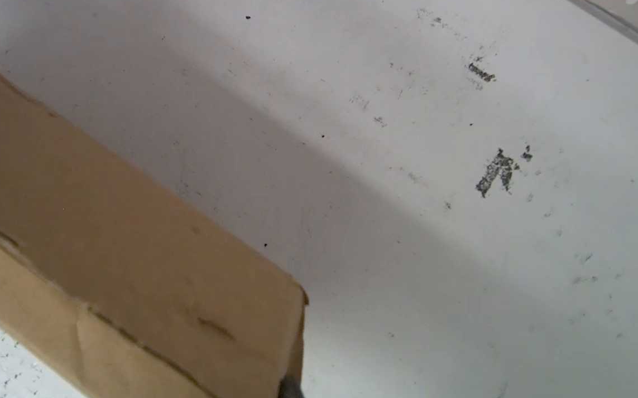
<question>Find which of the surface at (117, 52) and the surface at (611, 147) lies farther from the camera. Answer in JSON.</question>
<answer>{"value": "surface at (611, 147)"}</answer>
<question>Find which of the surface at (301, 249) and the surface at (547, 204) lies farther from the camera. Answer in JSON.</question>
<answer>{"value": "surface at (547, 204)"}</answer>
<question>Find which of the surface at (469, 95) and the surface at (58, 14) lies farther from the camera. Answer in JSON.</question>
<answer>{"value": "surface at (469, 95)"}</answer>
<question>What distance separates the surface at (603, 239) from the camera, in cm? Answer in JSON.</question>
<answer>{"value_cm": 35}</answer>
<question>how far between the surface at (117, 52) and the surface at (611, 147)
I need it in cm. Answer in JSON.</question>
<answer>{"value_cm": 44}</answer>
